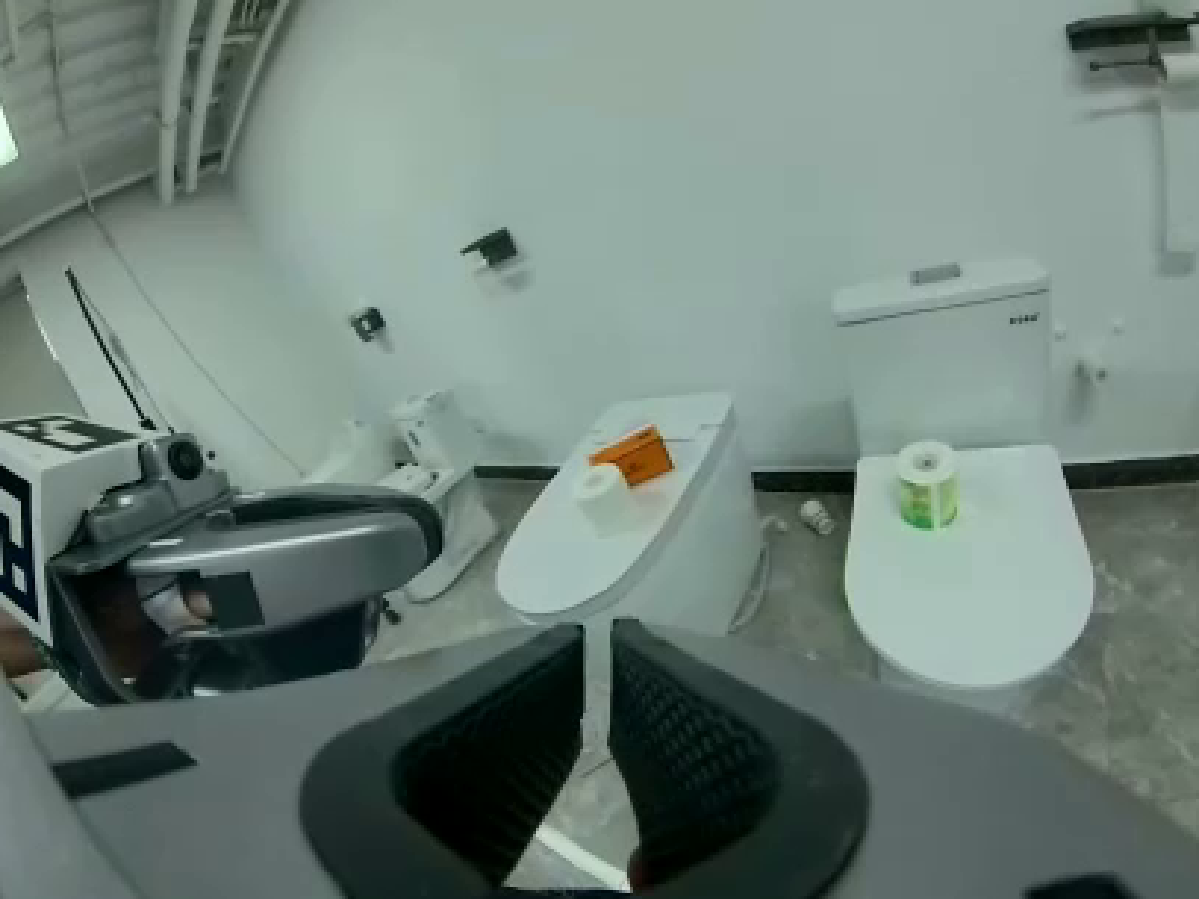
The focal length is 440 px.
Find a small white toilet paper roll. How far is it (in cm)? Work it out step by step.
Location: (605, 496)
Opposite edges: (587, 469), (623, 529)
Apparent span = sqrt((623 - 587)^2 + (529 - 469)^2) = 70 px
Real span ≈ 13.7 cm
Distance from the camera = focal length * real span / apparent span = 440 * 13.7 / 70 = 86.1 cm
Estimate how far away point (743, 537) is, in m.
1.105
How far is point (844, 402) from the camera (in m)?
1.160
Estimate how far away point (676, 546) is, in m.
0.850
